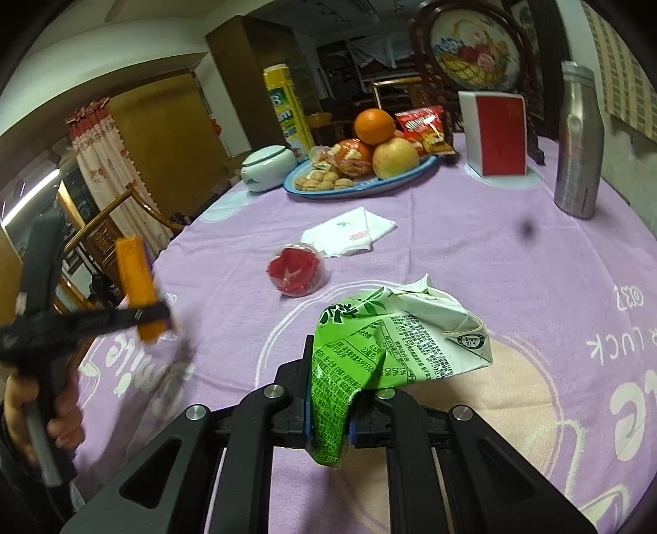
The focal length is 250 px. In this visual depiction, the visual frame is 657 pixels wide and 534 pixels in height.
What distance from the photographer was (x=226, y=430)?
0.064 m

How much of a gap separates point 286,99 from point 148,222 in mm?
1614

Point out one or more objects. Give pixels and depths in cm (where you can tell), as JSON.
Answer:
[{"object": "purple cloth", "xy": [472, 254], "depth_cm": 22.4}, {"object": "red-filled clear cup", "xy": [296, 269]}, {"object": "dark sleeve", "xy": [10, 472]}]

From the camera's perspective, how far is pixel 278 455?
0.460ft

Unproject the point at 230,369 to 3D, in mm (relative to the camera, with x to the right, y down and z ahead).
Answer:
(-92, 82, 209)

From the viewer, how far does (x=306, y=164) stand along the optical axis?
558mm

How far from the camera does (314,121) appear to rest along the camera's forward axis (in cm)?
176.2

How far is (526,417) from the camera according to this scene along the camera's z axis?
106 mm

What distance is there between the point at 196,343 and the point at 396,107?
3851 mm

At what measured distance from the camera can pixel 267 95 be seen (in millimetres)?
1752

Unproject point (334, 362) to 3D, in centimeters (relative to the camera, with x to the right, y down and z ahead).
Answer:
(0.1, 2.9, 8.5)

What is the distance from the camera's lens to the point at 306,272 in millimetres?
249

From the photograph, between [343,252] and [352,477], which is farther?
[343,252]

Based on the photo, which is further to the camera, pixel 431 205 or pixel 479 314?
pixel 431 205

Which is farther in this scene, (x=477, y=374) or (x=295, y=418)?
(x=477, y=374)

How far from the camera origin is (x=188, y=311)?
0.968 feet

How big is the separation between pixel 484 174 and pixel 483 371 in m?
0.339

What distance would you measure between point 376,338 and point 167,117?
7.974 ft
